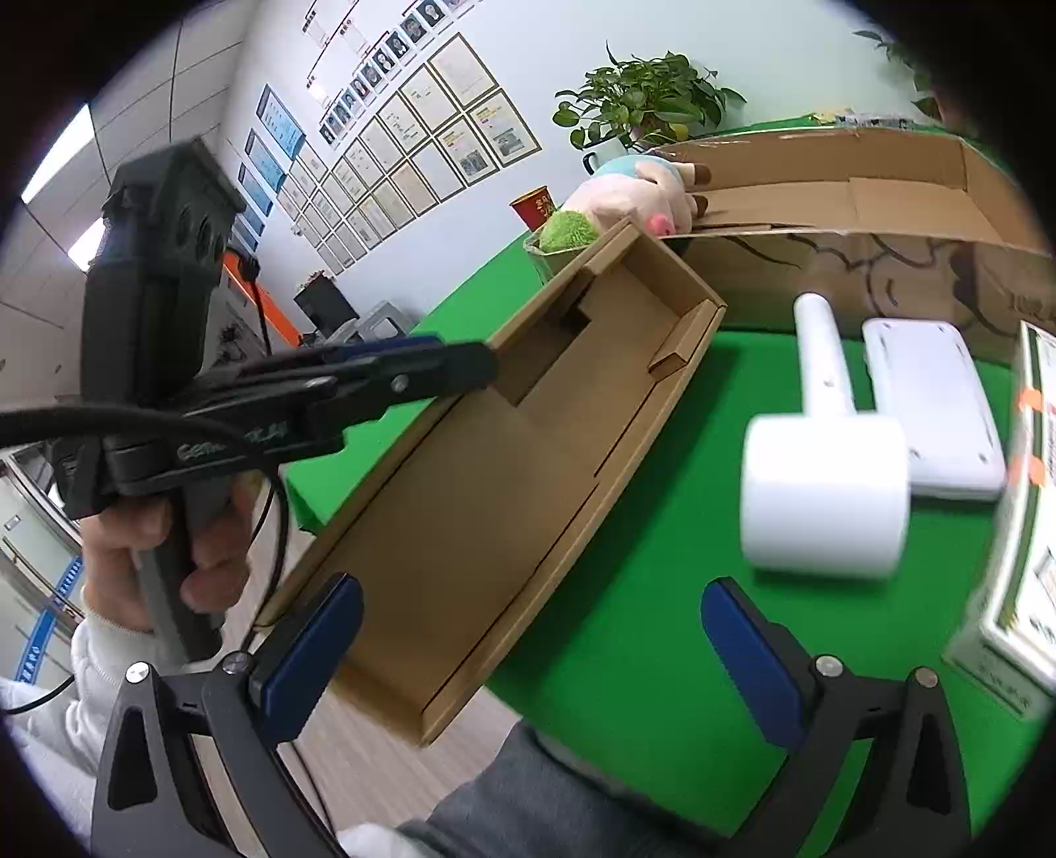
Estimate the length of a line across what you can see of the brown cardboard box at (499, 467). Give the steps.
Physical span ≈ 7.4 cm
Opposite edges: (426, 410), (590, 538)
Apparent span = √((590 − 426)² + (538 − 410)²) = 208 px
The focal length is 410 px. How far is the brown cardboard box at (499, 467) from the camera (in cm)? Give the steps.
Depth = focal length × physical span ÷ apparent span = 410 × 7.4 ÷ 208 = 14.6 cm
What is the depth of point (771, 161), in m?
0.31
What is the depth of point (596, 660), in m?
0.14
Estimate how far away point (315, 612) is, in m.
0.08
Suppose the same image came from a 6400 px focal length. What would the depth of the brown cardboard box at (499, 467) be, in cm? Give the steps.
Depth = focal length × physical span ÷ apparent span = 6400 × 7.4 ÷ 208 = 227.7 cm
